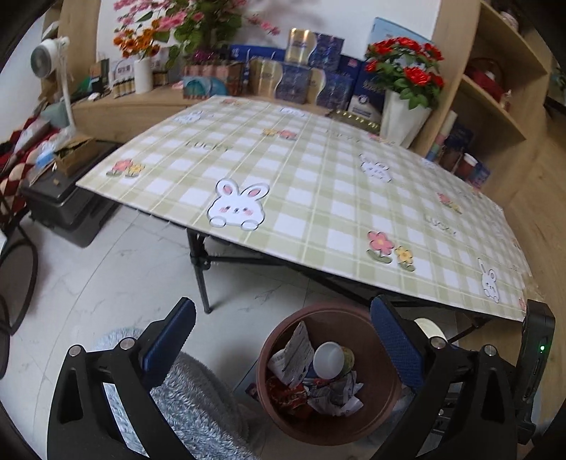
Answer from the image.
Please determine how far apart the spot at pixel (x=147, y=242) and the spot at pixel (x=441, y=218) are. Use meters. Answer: Roughly 0.960 metres.
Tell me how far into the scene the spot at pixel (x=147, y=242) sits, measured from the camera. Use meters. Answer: Roughly 0.761 metres.
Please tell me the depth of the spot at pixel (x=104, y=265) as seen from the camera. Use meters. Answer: Roughly 0.647 metres.
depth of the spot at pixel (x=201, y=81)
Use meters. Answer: Roughly 0.609 metres.
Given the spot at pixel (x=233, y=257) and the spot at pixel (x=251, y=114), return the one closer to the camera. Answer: The spot at pixel (x=233, y=257).
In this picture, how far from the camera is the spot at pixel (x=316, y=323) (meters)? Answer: Roughly 0.395 metres.
